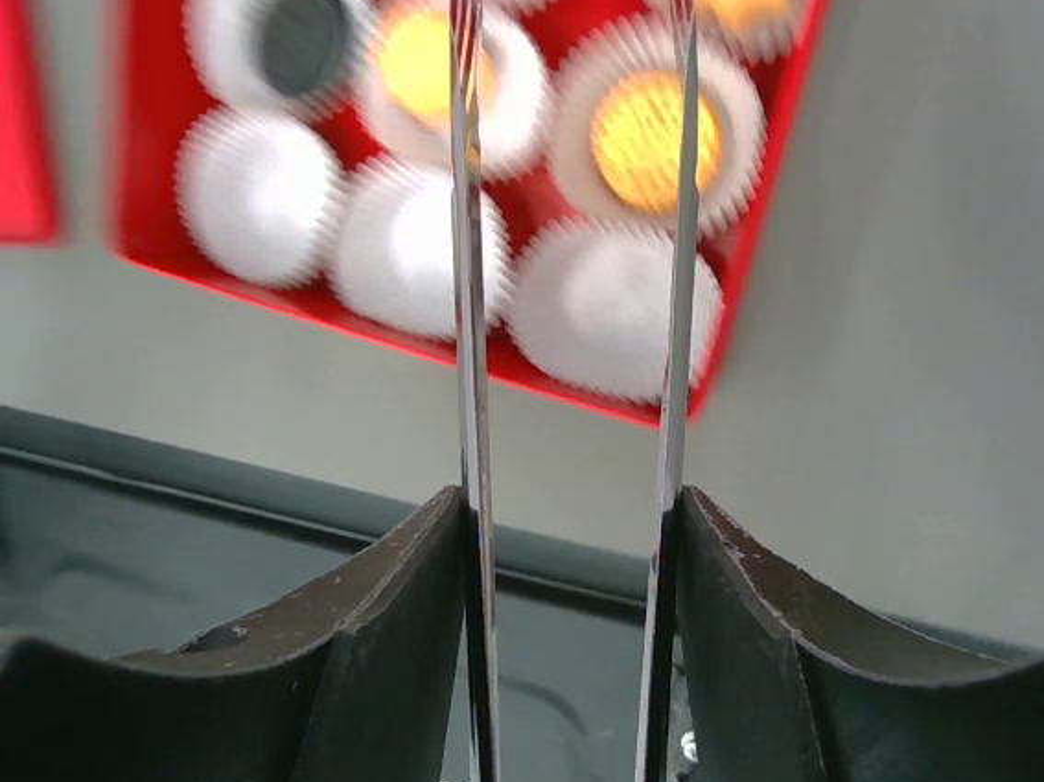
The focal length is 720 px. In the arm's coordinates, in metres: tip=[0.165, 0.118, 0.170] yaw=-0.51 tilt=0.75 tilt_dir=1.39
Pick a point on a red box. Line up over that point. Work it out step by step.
Red box: pixel (161, 100)
Going straight down, the gripper lands at: (685, 383)
Gap right in the image ~ -0.209 m
Gap up in the image ~ 0.113 m
Image right, in the arm's axes = (cos(yaw), sin(yaw)) = (cos(-0.51), sin(-0.51)) = (0.873, -0.488)
Image up, in the arm's axes = (-sin(yaw), cos(yaw)) = (0.488, 0.873)
Move = gap right * image right + gap up * image up = -0.209 * (0.873, -0.488) + 0.113 * (0.488, 0.873) = (-0.127, 0.201) m
Target = tip + move = (0.165, 0.118) + (-0.127, 0.201) = (0.038, 0.319) m
Length of the move = sqrt((-0.127)**2 + 0.201**2) = 0.238 m
Already lined up (within 0.02 m)? 0.238 >= 0.02, so no
